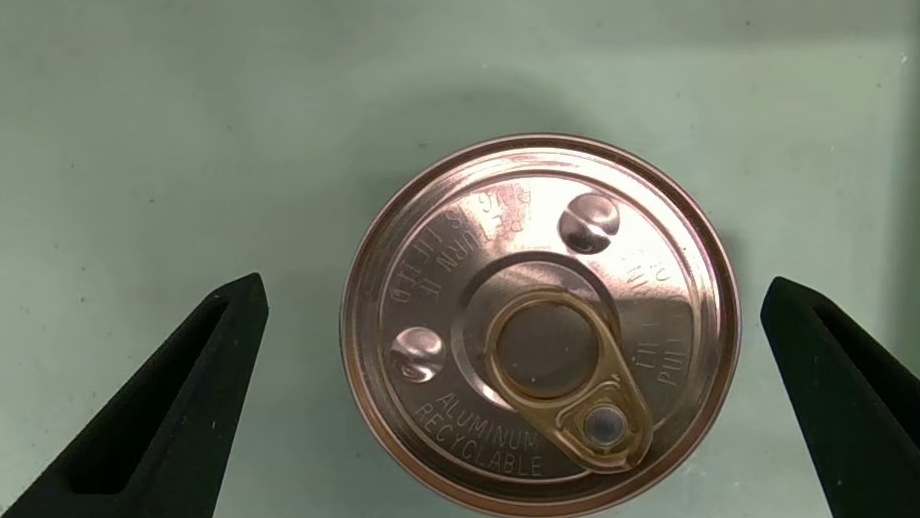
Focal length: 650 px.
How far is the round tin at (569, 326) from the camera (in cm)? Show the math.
True size ~ 7.1 cm
Opposite edges: (342, 326), (739, 326)
Size in the image = 739 - 342 = 397 px
Depth = focal length * true size / size in the image = 650 * 7.1 / 397 = 11.6 cm
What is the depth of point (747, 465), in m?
0.158
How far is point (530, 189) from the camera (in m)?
0.112
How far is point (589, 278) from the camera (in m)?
0.114
